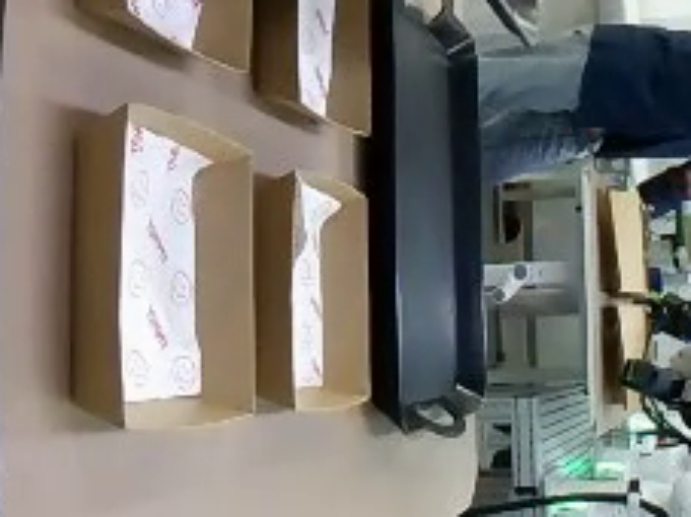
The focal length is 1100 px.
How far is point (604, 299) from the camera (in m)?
2.596
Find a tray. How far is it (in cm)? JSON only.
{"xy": [421, 153], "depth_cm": 95.9}
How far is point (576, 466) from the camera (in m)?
2.974
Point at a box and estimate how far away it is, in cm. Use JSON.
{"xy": [226, 183], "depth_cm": 59.3}
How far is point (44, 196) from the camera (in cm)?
45.8
